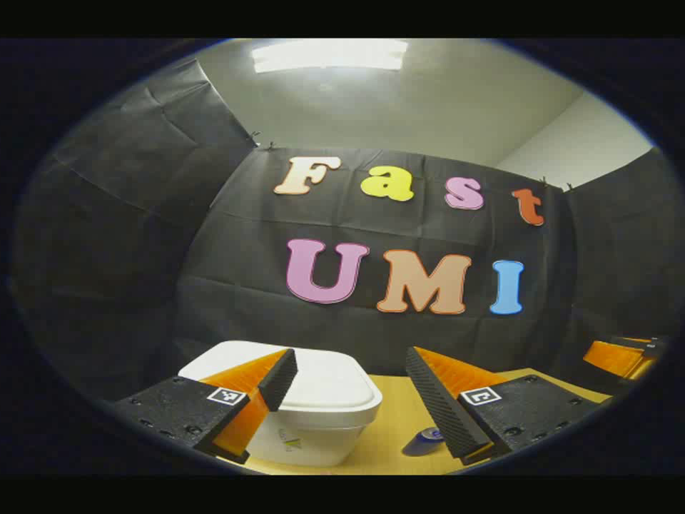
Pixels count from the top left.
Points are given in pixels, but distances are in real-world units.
Q: need distance the spot at pixel (270, 280) to the spot at pixel (203, 308)
Round it. Spell it out.
A: Thirty-six centimetres.
Q: Which of the spot at pixel (343, 160) and the spot at pixel (531, 277) is at the greater distance from the camera?
A: The spot at pixel (343, 160).
Q: Distance between the spot at pixel (343, 160) and the spot at pixel (404, 190) please
Round it. Spell it out.
A: Thirty-eight centimetres.
Q: Looking at this photo, what's the depth of the spot at pixel (242, 166)? Round it. Spell it out.
A: One hundred eight centimetres.
Q: Let me know the depth of the spot at pixel (345, 210). Round it. Spell it out.
A: Ninety-eight centimetres.
Q: Quick check: how far is the spot at pixel (242, 166) from the spot at pixel (531, 277)? Round it. Spell it out.
A: One hundred fifty-eight centimetres.
Q: Could you estimate how far the spot at pixel (270, 280) is from the camera? Round it. Spell it out.
A: Eighty-eight centimetres.
Q: For this image, determine the depth of the spot at pixel (404, 190). Round it. Spell it out.
A: Ninety-nine centimetres.
